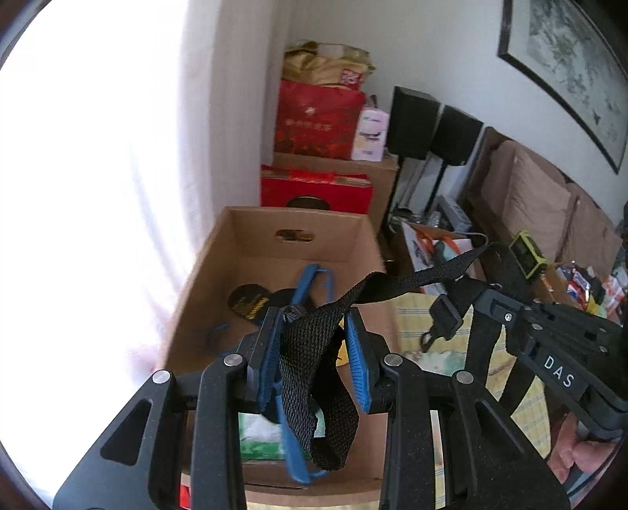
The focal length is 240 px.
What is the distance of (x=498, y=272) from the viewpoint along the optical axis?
2.170 ft

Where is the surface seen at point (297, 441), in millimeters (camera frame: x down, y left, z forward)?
(201, 16, 199)

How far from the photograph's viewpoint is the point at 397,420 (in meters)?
0.05

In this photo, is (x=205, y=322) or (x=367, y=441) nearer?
(x=367, y=441)

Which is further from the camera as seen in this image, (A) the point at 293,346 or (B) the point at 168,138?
(B) the point at 168,138

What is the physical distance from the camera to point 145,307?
0.34 metres

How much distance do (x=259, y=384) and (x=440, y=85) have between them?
113.9cm

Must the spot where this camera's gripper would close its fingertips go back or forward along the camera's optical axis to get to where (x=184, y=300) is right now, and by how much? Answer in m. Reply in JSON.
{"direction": "forward", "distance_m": 0.111}

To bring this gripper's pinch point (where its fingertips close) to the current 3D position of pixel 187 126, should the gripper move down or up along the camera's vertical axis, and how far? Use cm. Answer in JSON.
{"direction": "up", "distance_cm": 16.8}

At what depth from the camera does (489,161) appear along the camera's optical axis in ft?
2.85

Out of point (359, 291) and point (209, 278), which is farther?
point (209, 278)

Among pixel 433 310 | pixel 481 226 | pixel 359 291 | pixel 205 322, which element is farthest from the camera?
pixel 481 226

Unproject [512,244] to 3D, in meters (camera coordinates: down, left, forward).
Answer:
(-0.028, -0.667, 0.599)

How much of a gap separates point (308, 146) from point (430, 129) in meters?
0.40

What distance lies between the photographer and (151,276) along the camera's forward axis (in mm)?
300

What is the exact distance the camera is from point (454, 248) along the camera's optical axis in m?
0.79

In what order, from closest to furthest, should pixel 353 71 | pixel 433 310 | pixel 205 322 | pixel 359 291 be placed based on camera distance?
pixel 359 291 < pixel 433 310 < pixel 205 322 < pixel 353 71

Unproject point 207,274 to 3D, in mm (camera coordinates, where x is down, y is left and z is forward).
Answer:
(30, 140, 300)

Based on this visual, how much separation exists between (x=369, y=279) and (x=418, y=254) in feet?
2.21

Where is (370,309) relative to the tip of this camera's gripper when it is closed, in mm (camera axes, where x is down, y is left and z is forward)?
(40, -76, 172)

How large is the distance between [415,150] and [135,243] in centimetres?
80.7

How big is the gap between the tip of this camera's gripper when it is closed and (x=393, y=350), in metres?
0.13

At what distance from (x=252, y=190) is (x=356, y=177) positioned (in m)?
0.30

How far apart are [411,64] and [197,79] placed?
3.007 feet

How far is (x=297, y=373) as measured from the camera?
0.11m

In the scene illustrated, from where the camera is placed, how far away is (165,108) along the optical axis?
175 millimetres

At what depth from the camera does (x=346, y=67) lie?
1.591 ft
